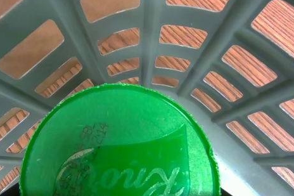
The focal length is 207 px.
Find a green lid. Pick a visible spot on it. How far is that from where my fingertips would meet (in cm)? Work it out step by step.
Where the fingertips would meet: pixel (116, 184), depth ≈ 9.5 cm
Green lid: pixel (118, 155), depth ≈ 6.5 cm
Forward = object depth − fingertip depth = 6.5 − 9.5 = -3.0 cm
Right of the fingertips ≈ 0.1 cm
Down from the fingertips ≈ -2.0 cm
Distance = √(forward² + right² + down²) = √((-3.0)² + 0.1² + (-2.0)²) = 3.6 cm
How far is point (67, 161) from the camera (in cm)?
6.5
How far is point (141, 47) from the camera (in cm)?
9.7
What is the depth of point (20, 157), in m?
0.11
